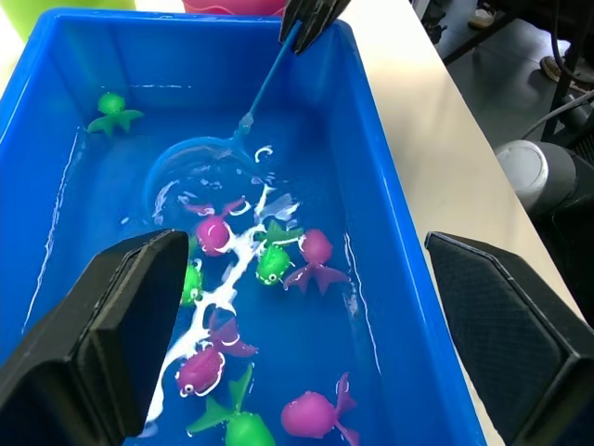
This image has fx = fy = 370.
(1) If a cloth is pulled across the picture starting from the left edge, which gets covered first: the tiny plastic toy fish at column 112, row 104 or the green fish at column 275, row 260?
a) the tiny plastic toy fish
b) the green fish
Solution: a)
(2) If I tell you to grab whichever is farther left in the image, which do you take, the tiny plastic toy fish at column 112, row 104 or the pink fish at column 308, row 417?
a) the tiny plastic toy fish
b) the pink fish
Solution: a)
